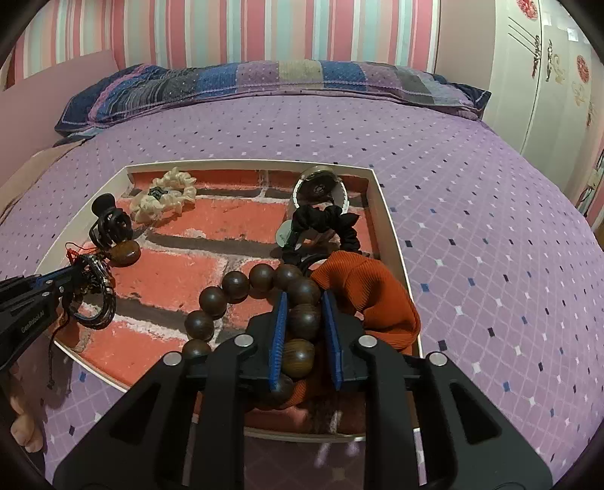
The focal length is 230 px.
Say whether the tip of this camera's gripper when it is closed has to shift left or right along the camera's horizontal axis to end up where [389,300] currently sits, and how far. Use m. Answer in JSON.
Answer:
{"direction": "right", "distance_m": 0.037}

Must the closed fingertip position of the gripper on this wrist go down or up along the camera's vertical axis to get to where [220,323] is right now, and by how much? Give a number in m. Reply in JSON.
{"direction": "down", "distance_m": 0.019}

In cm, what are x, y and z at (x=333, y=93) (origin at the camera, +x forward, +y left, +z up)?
(72.3, -11.5, 53.4)

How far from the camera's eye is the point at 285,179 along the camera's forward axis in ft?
0.828

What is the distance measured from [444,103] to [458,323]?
1030 millimetres

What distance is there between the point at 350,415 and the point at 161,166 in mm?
317

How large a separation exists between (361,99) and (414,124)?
0.293m

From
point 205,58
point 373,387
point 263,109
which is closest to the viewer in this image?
point 373,387

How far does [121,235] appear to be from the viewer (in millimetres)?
179

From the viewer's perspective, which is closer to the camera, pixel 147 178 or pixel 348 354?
pixel 348 354

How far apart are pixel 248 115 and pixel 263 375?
579 millimetres

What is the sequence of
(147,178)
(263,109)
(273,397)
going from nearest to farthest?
(273,397)
(147,178)
(263,109)

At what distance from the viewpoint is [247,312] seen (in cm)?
15.1

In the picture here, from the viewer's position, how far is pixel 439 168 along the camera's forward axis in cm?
32.2

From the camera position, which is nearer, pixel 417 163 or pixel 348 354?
pixel 348 354

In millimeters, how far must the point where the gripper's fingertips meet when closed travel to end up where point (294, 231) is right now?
61

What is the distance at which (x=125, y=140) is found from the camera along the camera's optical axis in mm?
473

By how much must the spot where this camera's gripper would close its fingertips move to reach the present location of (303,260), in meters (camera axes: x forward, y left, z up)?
(0.037, 0.000, 0.022)

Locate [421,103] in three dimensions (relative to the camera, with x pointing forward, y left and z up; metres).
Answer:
(0.751, -0.494, 0.564)

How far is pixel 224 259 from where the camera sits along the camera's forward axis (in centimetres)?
18.4

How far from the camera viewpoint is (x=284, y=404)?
0.299ft

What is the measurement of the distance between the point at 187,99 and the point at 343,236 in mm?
892

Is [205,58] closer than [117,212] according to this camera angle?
No

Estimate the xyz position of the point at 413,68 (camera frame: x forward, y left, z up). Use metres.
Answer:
(1.088, -0.735, 1.131)

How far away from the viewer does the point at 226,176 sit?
255 millimetres

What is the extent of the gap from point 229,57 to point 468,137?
1391mm

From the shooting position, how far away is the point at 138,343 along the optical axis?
0.403ft
